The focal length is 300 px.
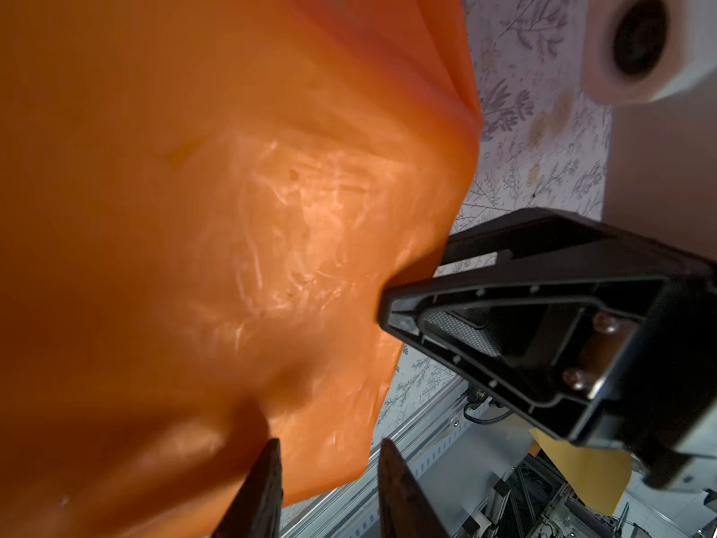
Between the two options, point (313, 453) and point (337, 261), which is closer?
point (337, 261)

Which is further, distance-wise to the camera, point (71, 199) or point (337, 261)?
point (337, 261)

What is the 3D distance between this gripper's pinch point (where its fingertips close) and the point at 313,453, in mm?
22

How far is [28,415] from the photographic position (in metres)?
0.053

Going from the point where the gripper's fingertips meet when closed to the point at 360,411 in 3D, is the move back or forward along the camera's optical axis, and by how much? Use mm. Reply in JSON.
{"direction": "forward", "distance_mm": 28}

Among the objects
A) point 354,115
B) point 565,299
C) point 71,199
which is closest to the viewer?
point 71,199

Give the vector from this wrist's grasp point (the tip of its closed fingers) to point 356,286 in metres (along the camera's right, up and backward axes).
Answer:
(0.008, 0.050, -0.002)

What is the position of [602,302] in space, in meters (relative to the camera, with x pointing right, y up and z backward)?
(0.070, -0.009, -0.094)

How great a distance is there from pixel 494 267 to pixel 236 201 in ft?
0.275

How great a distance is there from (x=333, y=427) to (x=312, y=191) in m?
0.084

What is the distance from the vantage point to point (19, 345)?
0.156 feet

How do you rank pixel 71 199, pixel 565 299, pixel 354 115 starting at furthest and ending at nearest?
1. pixel 565 299
2. pixel 354 115
3. pixel 71 199

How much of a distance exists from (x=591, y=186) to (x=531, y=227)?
38.1cm

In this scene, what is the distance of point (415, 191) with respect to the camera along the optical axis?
0.090m

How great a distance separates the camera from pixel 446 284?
10.1 cm

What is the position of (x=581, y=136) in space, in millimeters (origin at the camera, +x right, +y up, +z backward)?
(236, 131, -352)

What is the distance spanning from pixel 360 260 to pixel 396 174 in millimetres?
24

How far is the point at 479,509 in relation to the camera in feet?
2.402

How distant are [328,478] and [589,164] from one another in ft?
1.449

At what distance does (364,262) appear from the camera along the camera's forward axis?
9.1 cm

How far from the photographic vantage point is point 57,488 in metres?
0.059

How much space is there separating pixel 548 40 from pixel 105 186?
0.316m

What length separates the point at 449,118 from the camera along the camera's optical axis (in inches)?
3.49

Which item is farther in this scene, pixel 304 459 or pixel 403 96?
pixel 304 459

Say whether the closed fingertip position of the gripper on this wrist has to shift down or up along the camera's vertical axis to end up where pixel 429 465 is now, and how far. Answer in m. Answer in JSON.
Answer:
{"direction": "down", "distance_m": 0.196}

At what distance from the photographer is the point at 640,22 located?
0.098 meters

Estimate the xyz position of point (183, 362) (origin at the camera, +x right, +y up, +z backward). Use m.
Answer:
(-0.043, -0.021, -0.068)
